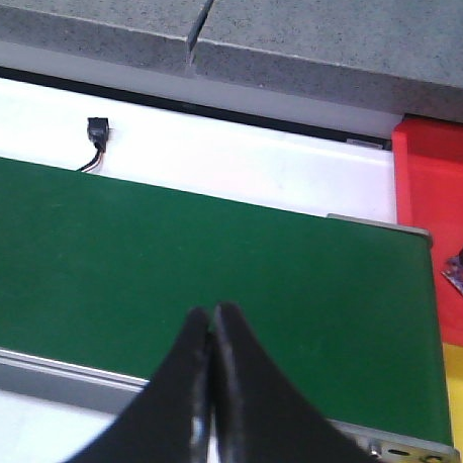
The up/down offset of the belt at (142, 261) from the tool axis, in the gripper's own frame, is 8.1 cm down.
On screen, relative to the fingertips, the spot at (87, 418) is lower.
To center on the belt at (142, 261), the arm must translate left.
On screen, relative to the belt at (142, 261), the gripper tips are lower.
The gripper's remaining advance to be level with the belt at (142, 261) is 20.5 cm.
